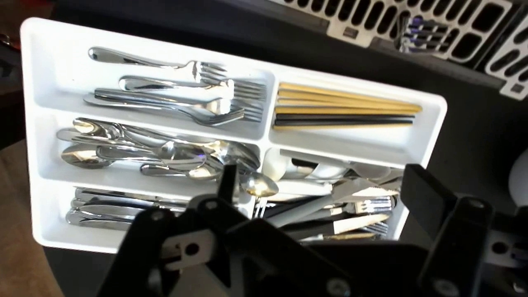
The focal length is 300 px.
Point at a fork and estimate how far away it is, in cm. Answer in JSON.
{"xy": [422, 33], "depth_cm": 26.2}
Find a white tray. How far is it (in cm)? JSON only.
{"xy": [63, 74], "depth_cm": 37.3}
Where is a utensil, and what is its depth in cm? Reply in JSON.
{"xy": [79, 156], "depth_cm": 39.4}
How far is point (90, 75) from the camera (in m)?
0.378
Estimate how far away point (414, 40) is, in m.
0.265
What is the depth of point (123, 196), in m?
0.427
